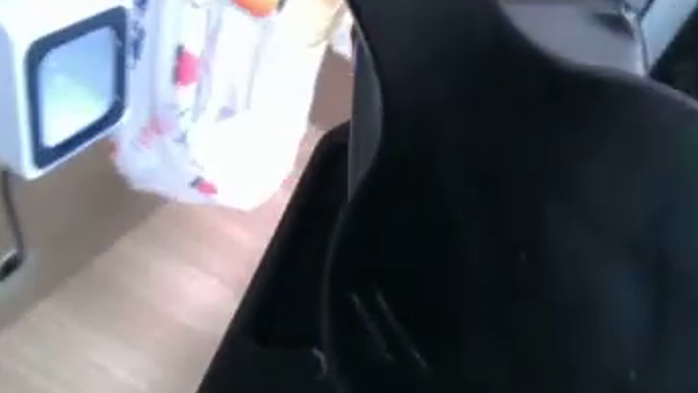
Operator: From the camera, how far is the point at x=110, y=347? Reply in plain English.
Robot: I'd say 674 mm.
Operator: What is the distance between the camera and the point at x=92, y=119? Reply in plain English.
Robot: Depth: 447 mm.
Operator: Please tell me the depth of the point at x=88, y=377 as seen from the camera. Reply in plain English.
Robot: I'd say 641 mm.
Operator: Work out how far the point at x=275, y=102 is from the point at x=98, y=100. Reply in plain English.
Robot: Looks like 259 mm.
